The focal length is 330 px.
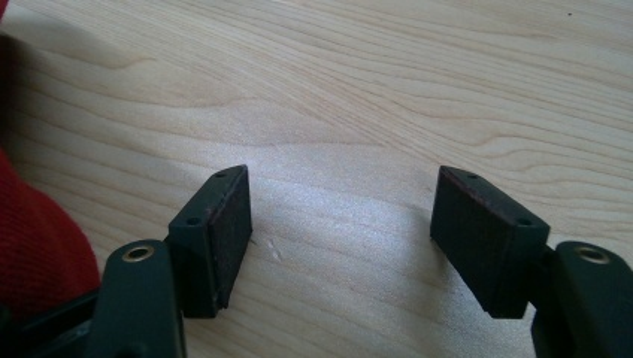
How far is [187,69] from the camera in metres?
0.144

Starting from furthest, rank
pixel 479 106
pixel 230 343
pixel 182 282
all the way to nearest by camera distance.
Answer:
1. pixel 479 106
2. pixel 230 343
3. pixel 182 282

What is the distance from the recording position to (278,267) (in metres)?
0.103

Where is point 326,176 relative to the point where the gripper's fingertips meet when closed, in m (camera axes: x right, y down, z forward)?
(-0.005, -0.007, 0.006)

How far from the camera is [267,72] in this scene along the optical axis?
14.3 cm

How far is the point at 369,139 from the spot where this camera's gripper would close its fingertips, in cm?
2.9

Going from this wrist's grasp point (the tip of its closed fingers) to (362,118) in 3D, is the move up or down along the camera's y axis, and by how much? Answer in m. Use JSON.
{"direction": "up", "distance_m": 0.031}

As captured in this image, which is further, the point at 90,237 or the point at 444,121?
the point at 444,121

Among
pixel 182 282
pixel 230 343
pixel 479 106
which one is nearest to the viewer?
pixel 182 282

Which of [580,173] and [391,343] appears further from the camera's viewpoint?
[580,173]

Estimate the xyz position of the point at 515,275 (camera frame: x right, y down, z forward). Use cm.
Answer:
(4.1, 2.0, 6.7)

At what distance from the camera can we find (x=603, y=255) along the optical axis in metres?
0.061

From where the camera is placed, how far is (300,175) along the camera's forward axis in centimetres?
11.9

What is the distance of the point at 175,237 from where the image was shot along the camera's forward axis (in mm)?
66

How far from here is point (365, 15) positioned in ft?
0.535

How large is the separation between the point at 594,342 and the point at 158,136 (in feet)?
0.444

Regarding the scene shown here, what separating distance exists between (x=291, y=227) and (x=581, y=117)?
5.02 inches

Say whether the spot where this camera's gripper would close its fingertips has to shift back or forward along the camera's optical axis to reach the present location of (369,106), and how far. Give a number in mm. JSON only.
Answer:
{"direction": "forward", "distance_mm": 22}

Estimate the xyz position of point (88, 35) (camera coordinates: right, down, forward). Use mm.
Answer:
(-109, -69, 154)

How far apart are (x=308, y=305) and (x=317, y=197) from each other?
3.6 centimetres

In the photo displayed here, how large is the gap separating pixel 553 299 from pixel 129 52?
177mm

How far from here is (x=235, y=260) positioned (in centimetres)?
8.0

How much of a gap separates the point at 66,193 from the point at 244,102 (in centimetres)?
7.3

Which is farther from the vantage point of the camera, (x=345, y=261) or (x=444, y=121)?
(x=444, y=121)

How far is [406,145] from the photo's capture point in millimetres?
126

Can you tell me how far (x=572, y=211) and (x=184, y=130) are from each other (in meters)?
0.146

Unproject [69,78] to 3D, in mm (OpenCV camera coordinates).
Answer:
(-108, -44, 141)
